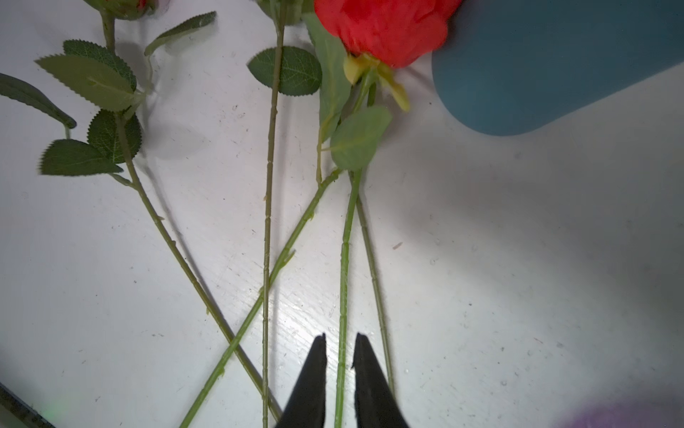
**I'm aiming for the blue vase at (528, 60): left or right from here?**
From what I can see, right.

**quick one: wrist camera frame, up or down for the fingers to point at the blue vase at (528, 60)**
The gripper should go up.

